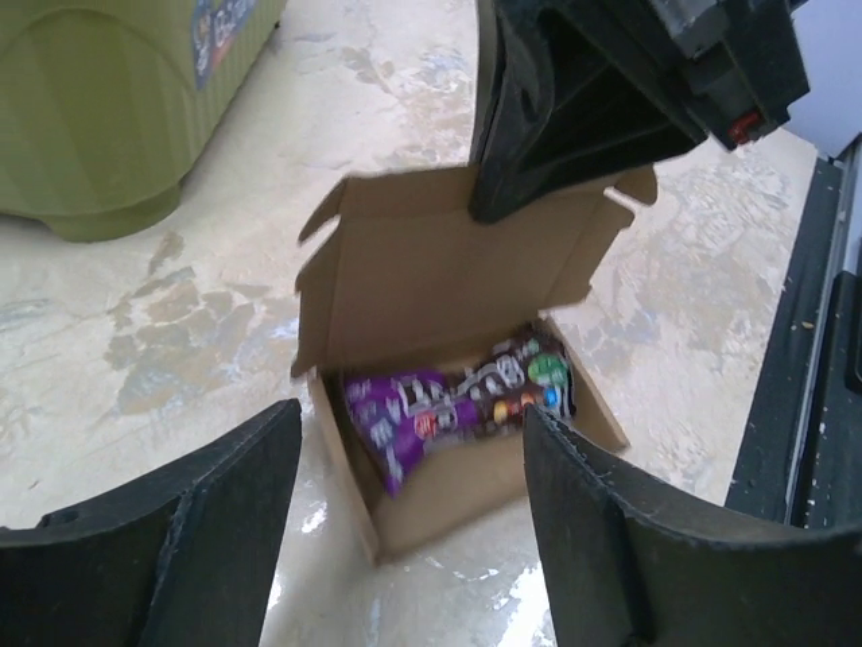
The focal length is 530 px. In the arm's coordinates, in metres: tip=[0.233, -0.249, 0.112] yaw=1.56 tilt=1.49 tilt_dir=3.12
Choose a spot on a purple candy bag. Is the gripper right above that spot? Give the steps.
Purple candy bag: at (451, 406)
Going straight down, the gripper lands at: (378, 526)
Error right in the picture ~ 0.028 m
Error up in the picture ~ 0.046 m
Picture right, in the arm's axes = (cos(yaw), sin(yaw)) = (cos(1.56), sin(1.56)) = (0.011, 1.000)
Picture up, in the arm's axes = (-sin(yaw), cos(yaw)) = (-1.000, 0.011)
Move = error right * picture right + error up * picture up = 0.028 * (0.011, 1.000) + 0.046 * (-1.000, 0.011) = (-0.046, 0.029) m
New position = tip + move = (0.233, -0.249) + (-0.046, 0.029) = (0.187, -0.220) m
Length of the move = sqrt((-0.046)**2 + 0.029**2) = 0.054 m
Lined up (within 0.02 m)? 0.054 >= 0.02, so no
